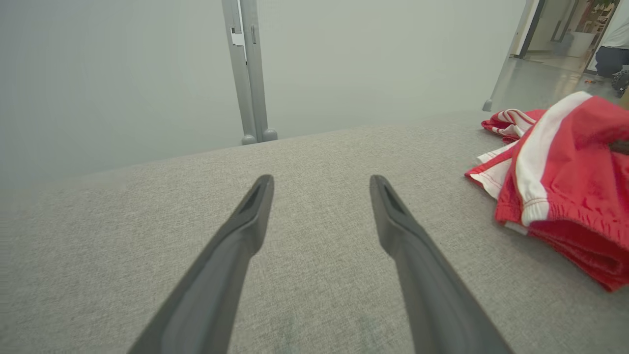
(1) Find the depth of the point at (555, 287). Measure in centimeters. Just the number.
Solution: 17.7
(2) Does the point at (504, 251) appear deeper in the image than the point at (79, 81)? Yes or no?
Solution: no
(3) Tell me the distance from the camera to the point at (366, 69). Measure in centimeters. Just the number.
Solution: 72.0
(4) Work out which of the point at (471, 320) and the point at (128, 43) is closer to the camera.
Solution: point at (471, 320)
(5) Estimate how far from the lens the point at (320, 273) is. Measure in centimeters. Just the number.
Solution: 18.0
